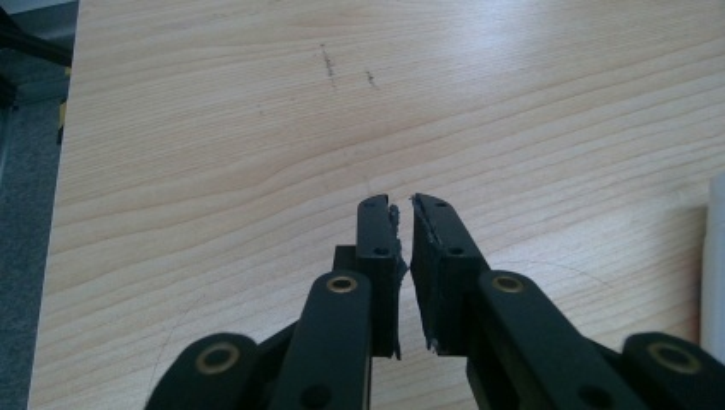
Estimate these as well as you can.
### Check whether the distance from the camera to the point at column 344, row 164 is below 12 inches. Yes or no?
Yes

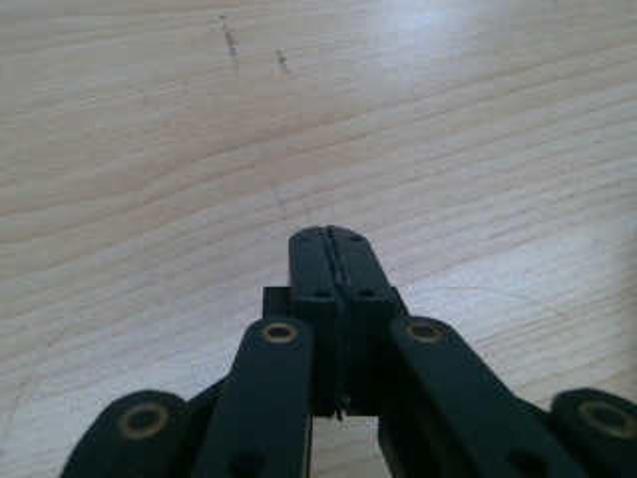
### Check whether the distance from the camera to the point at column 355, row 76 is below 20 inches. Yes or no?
Yes

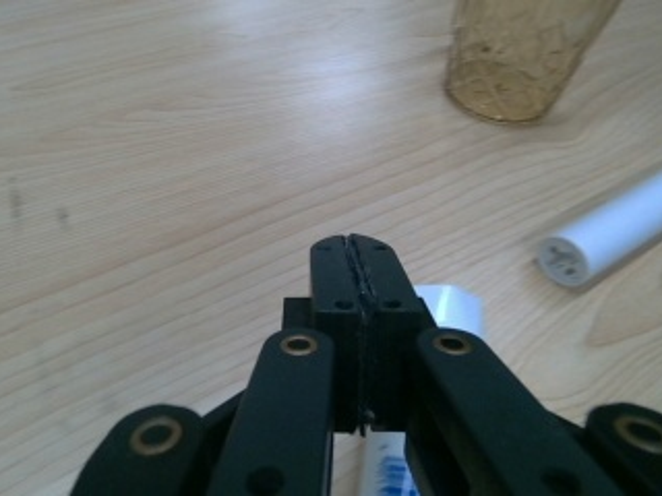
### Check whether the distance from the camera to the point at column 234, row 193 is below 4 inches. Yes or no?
No

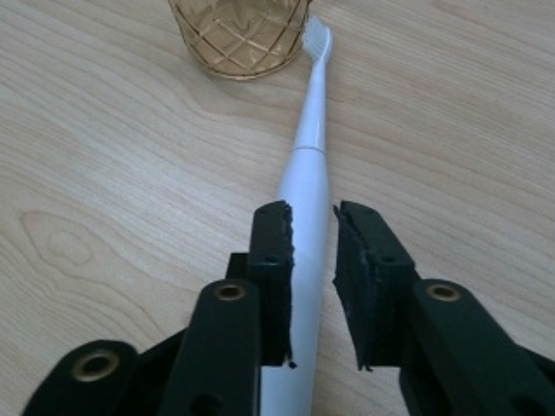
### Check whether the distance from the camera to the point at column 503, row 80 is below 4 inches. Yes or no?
No

